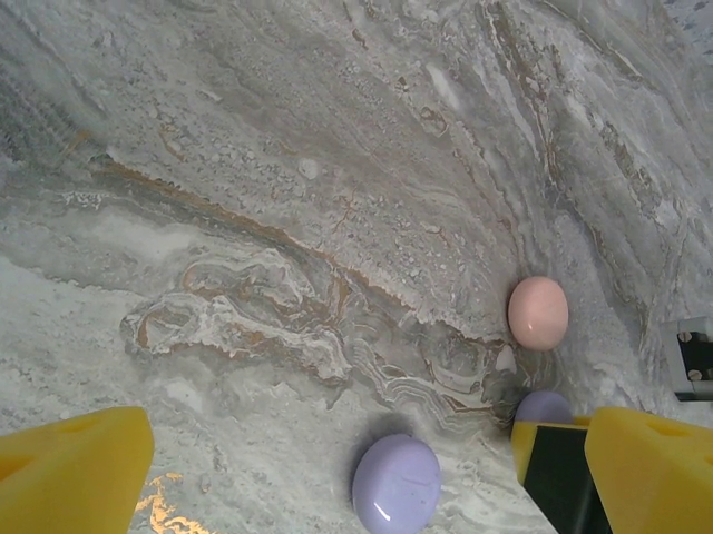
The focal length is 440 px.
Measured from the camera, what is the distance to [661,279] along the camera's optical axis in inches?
16.62

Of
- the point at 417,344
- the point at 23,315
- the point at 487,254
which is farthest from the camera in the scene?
the point at 487,254

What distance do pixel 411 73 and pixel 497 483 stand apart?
25.7cm

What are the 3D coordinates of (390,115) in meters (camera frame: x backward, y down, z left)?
(-0.241, -0.084, -0.020)

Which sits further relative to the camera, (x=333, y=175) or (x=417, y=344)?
(x=417, y=344)

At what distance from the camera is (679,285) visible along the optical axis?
0.45 meters

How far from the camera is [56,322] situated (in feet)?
0.49

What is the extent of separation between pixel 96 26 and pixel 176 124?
0.04 m

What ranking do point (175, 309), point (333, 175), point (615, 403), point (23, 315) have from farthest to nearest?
1. point (615, 403)
2. point (333, 175)
3. point (175, 309)
4. point (23, 315)

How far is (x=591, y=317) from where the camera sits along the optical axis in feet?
1.14

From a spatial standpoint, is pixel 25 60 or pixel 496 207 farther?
pixel 496 207

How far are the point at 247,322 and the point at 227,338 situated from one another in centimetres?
1.1

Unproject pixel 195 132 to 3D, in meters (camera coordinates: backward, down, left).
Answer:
(-0.181, -0.056, 0.066)

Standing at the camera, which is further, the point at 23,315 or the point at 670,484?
the point at 23,315

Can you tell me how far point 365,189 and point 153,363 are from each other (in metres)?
0.13

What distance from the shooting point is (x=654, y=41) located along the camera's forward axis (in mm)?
442

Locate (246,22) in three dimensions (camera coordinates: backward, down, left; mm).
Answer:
(-197, -111, 49)

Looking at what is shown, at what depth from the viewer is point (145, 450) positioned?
9.2 cm

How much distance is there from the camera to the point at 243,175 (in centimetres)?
19.2

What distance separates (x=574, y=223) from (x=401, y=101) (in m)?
0.18

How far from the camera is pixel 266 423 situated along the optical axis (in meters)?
0.19

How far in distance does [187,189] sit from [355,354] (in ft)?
0.36

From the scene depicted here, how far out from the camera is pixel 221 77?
0.19 m
